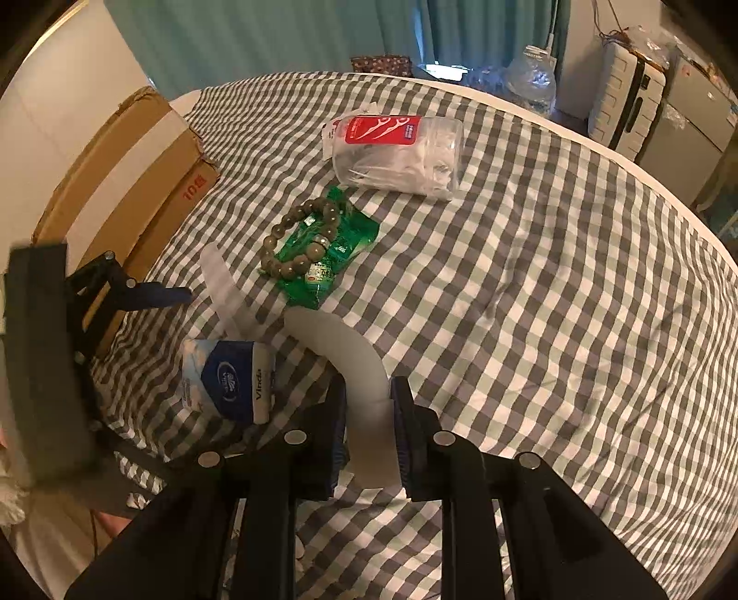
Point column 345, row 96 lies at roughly 25.3 cm from the camera.
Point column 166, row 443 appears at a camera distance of 16.5 cm.
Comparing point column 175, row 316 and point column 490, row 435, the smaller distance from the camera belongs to point column 490, row 435.
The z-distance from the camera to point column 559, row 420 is 12.9 cm.
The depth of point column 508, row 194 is 18.6 cm.
